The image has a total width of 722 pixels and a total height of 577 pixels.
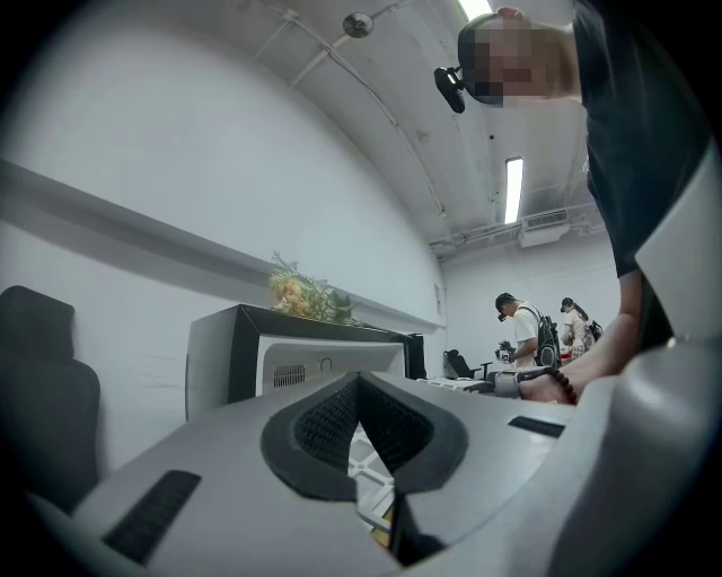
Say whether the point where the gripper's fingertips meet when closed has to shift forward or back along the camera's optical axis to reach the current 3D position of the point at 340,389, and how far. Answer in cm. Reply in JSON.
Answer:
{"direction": "back", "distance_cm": 2.5}

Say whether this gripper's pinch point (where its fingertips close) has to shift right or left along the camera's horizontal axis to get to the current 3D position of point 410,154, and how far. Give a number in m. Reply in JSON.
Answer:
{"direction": "right", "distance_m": 0.546}

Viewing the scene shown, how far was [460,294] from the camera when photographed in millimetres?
2973

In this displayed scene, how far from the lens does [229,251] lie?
53.4cm

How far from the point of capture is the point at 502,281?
2.596m

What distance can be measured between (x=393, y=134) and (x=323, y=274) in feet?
5.258

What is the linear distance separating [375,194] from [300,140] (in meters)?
0.857

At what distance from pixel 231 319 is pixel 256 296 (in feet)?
2.135

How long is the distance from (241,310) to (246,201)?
696 mm

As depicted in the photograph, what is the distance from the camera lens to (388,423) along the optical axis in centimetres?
7.4

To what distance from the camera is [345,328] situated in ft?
0.728

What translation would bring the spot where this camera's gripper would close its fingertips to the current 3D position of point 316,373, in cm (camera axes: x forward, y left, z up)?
(28.0, 11.2, -16.2)

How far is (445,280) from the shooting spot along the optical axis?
3.230 meters

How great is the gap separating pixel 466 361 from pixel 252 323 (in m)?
3.414

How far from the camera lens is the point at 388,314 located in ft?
4.847

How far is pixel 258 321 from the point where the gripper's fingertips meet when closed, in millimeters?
92

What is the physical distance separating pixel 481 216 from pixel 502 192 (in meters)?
0.554

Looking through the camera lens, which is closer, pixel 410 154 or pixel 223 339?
pixel 223 339

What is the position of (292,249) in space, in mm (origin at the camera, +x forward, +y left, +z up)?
(732, 297, 171)

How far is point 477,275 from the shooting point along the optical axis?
9.455 ft

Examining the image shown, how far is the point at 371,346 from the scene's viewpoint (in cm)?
27.4

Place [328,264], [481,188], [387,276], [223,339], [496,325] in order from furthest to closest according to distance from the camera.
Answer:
[496,325]
[481,188]
[387,276]
[328,264]
[223,339]

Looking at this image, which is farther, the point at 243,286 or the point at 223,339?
the point at 243,286

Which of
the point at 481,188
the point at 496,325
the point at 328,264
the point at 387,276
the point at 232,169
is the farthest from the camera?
the point at 496,325

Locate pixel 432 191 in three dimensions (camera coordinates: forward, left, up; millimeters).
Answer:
(1756, -874, 1138)

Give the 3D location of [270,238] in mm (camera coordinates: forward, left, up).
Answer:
(650, 368, 205)

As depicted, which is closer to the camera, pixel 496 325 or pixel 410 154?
pixel 410 154
